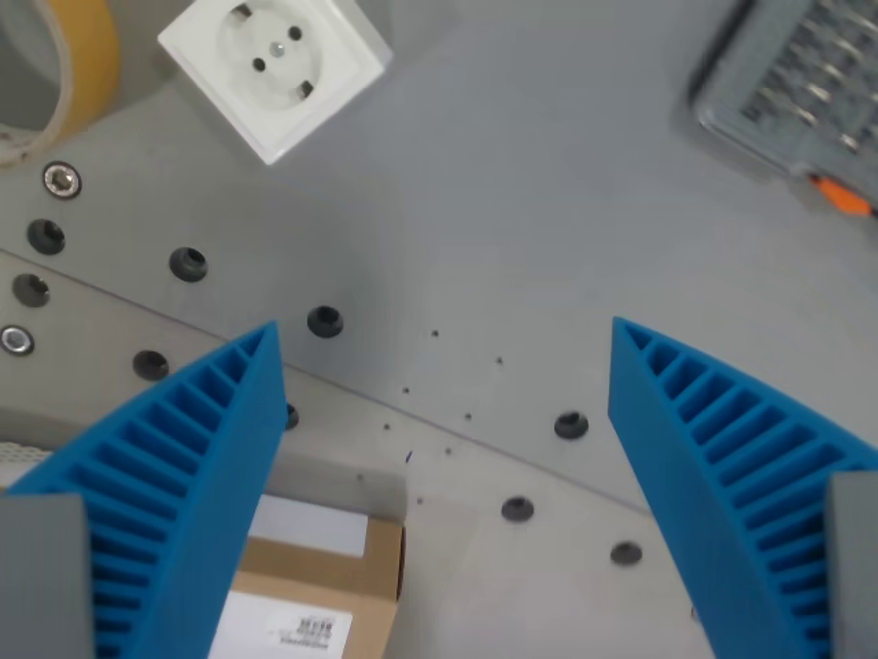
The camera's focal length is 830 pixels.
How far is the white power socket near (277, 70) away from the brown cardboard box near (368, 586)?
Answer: It's about 246 mm.
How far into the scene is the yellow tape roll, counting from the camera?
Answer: The camera is 324 mm from the yellow tape roll.
